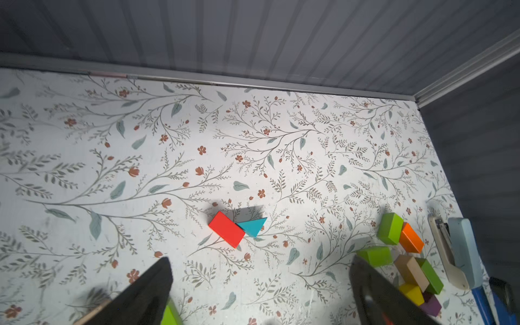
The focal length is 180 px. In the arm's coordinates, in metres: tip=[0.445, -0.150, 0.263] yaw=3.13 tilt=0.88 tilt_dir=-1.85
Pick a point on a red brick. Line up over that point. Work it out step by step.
Red brick: pixel (226, 229)
Spot straight below the gripper: (216, 246)
Error right in the image ≈ 0.012 m
Error up in the image ≈ 0.025 m
Image right, in the arm's axes = (cos(yaw), sin(yaw)) = (cos(3.13), sin(3.13)) = (-1.000, 0.012)
Image up, in the arm's axes = (-sin(yaw), cos(yaw)) = (-0.012, -1.000)
Move = error right · image right + error up · image up = 0.012 · (-1.000, 0.012) + 0.025 · (-0.012, -1.000) = (-0.012, -0.025) m
Target = tip + move = (0.445, -0.150) + (-0.012, -0.025) = (0.433, -0.175) m
Length of the move = √((-0.012)² + (-0.025)²) = 0.028 m
Lined up already (within 0.02 m)? 0.028 ≥ 0.02, so no
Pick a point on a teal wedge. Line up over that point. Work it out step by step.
Teal wedge: pixel (253, 226)
Spot straight below the gripper: (216, 246)
Error right in the image ≈ 0.057 m
Error up in the image ≈ 0.031 m
Image right, in the arm's axes = (cos(yaw), sin(yaw)) = (cos(3.13), sin(3.13)) = (-1.000, 0.012)
Image up, in the arm's axes = (-sin(yaw), cos(yaw)) = (-0.012, -1.000)
Move = error right · image right + error up · image up = 0.057 · (-1.000, 0.012) + 0.031 · (-0.012, -1.000) = (-0.057, -0.030) m
Target = tip + move = (0.445, -0.150) + (-0.057, -0.030) = (0.388, -0.180) m
Length of the move = √((-0.057)² + (-0.030)²) = 0.064 m
Lined up already (within 0.02 m)? 0.064 ≥ 0.02, so no
